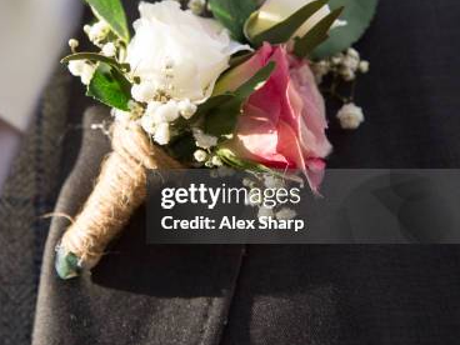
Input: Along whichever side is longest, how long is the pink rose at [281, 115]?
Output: I'd guess 0.043 m.
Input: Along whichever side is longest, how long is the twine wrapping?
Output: I'd guess 0.051 m.
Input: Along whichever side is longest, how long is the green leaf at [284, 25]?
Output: I'd guess 0.026 m.
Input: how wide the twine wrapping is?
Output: 0.015 m wide.
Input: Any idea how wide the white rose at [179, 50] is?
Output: The white rose at [179, 50]: about 0.027 m.
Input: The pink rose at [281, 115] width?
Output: I'd estimate 0.026 m.
